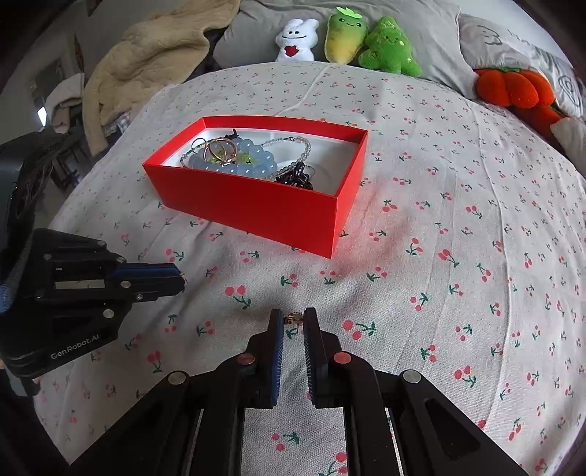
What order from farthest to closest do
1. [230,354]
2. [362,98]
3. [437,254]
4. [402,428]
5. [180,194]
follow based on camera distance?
[362,98], [180,194], [437,254], [230,354], [402,428]

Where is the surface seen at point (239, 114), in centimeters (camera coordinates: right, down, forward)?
(-8.5, -22.2, 29.0)

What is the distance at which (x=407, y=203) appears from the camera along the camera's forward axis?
0.175m

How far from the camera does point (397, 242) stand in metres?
0.152

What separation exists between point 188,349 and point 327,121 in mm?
278

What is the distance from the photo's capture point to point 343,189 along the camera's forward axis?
0.115m

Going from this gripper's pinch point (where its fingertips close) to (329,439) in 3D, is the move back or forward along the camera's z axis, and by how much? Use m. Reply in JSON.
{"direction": "back", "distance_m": 0.043}

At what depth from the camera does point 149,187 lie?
0.716 ft

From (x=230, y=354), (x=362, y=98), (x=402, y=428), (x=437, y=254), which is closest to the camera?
(x=402, y=428)

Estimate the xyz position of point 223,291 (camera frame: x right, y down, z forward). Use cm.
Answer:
(-4.7, 2.3, 14.5)

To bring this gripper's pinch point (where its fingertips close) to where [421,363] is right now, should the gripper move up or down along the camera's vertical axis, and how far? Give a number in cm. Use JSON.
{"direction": "down", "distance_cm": 2.3}

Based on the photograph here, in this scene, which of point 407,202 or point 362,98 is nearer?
point 407,202

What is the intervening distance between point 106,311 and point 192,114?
398mm

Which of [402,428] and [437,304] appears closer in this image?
[402,428]

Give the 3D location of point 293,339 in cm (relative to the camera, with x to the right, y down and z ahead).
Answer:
(-0.1, 4.8, 12.5)

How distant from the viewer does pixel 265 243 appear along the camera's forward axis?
0.163 meters

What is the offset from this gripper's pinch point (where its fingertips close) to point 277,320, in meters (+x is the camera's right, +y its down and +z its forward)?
(-0.009, -0.007, -0.025)

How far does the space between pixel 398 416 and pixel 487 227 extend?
19.3cm

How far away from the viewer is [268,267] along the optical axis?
5.95 inches

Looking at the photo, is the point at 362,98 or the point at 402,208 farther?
the point at 362,98

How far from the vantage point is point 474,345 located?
0.102 meters

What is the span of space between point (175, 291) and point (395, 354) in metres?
0.151

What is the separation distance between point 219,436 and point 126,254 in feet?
0.655

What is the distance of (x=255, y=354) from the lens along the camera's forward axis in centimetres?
8.0

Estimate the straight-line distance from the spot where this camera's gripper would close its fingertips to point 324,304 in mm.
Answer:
20

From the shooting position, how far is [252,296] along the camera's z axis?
142mm

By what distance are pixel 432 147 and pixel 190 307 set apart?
0.314 metres
